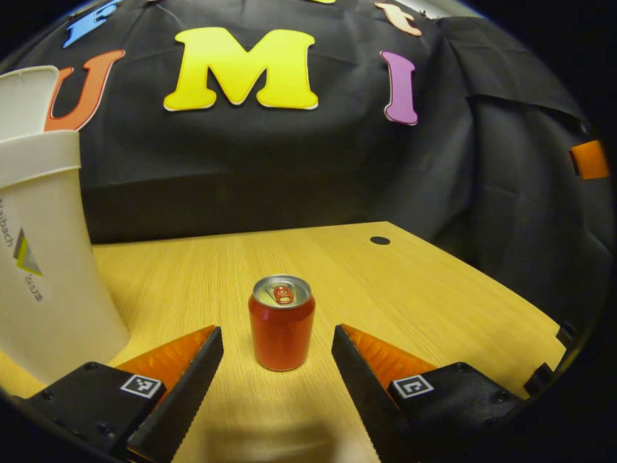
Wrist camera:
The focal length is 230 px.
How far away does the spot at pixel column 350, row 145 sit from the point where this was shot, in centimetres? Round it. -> It's 55 centimetres away.
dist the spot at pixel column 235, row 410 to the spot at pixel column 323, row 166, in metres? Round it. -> The distance is about 0.56 metres.
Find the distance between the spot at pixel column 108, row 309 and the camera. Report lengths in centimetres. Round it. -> The spot at pixel column 108, row 309 sits about 18 centimetres away.
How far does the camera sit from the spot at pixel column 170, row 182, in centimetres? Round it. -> The depth is 43 centimetres.
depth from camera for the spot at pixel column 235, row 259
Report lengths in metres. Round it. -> 0.44 metres from the camera.
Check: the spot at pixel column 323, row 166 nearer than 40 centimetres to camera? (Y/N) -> N
